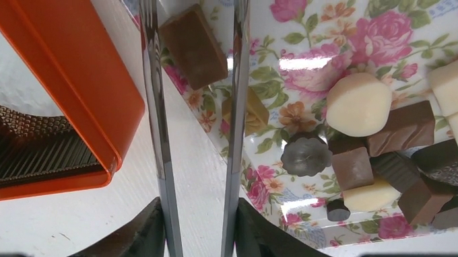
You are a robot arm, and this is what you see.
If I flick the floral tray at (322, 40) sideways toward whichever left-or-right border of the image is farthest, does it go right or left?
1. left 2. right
1.
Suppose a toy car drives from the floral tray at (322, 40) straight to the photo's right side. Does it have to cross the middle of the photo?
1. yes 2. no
2.
